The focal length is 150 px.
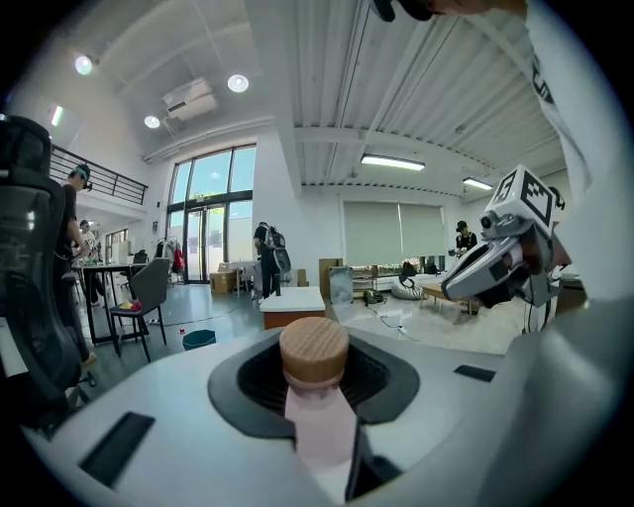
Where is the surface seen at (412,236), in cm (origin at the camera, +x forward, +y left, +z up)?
(397.7, -290.2, 52.4)

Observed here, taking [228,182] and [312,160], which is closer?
[312,160]

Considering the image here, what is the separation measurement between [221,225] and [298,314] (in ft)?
14.248

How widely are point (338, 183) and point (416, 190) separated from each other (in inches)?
99.45

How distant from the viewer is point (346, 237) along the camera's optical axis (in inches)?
152.05

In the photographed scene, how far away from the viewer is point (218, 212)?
158.99 inches

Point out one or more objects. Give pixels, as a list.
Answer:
- bottle (320, 410)

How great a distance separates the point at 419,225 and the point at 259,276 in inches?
186.57

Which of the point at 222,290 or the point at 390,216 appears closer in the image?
the point at 222,290

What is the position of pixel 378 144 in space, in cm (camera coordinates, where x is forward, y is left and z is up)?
(187.7, -97.2, 167.9)

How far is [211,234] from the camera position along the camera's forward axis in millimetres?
4028

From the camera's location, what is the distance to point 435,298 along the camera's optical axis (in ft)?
8.128

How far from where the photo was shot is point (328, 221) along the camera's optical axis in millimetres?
3777

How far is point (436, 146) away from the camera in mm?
1835

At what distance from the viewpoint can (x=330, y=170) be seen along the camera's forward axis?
9.766 ft

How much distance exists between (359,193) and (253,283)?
11.983ft

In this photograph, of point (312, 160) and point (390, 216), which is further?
point (390, 216)

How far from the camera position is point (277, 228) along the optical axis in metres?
3.703
